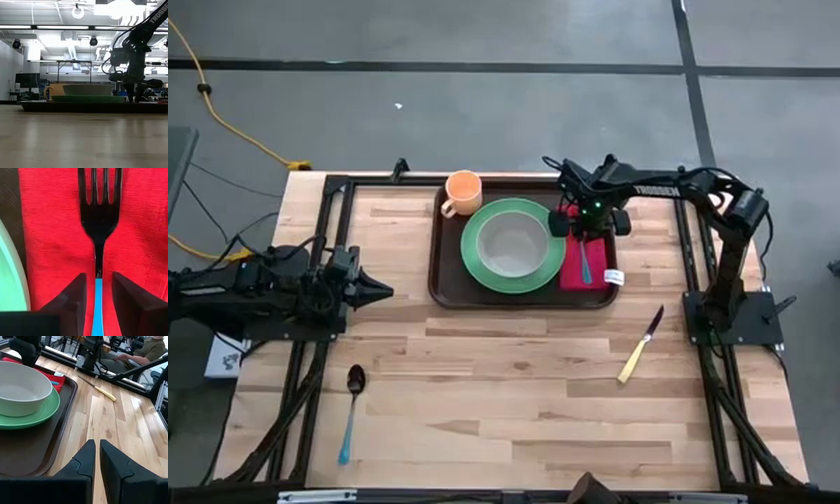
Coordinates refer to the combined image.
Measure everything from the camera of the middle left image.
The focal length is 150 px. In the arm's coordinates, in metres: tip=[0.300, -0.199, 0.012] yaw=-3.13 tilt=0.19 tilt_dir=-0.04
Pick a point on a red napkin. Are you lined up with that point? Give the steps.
Red napkin: pixel (142, 228)
Spot straight below the gripper: (99, 273)
Error right in the picture ≈ 0.026 m
Error up in the picture ≈ 0.035 m
Picture right, in the arm's axes = (cos(yaw), sin(yaw)) = (cos(-3.13), sin(-3.13)) = (-1.000, -0.012)
Picture up, in the arm's axes = (-sin(yaw), cos(yaw)) = (0.012, -1.000)
Move = error right × picture right + error up × picture up = 0.026 × (-1.000, -0.012) + 0.035 × (0.012, -1.000) = (-0.026, -0.035) m
New position = tip + move = (0.300, -0.199) + (-0.026, -0.035) = (0.274, -0.234) m
Distance to move = √((-0.026)² + (-0.035)²) = 0.044 m
Lined up (within 0.02 m)? 0.044 ≥ 0.02, so no
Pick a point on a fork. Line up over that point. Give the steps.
Fork: pixel (98, 210)
Spot straight below the gripper: (99, 273)
Error right in the picture ≈ -0.002 m
Error up in the picture ≈ 0.046 m
Picture right, in the arm's axes = (cos(yaw), sin(yaw)) = (cos(-3.13), sin(-3.13)) = (-1.000, -0.012)
Picture up, in the arm's axes = (-sin(yaw), cos(yaw)) = (0.012, -1.000)
Move = error right × picture right + error up × picture up = -0.002 × (-1.000, -0.012) + 0.046 × (0.012, -1.000) = (0.003, -0.046) m
New position = tip + move = (0.300, -0.199) + (0.003, -0.046) = (0.303, -0.245) m
Distance to move = √(0.003² + (-0.046)²) = 0.046 m
Lined up before moving (within 0.02 m)? 0.046 ≥ 0.02, so no
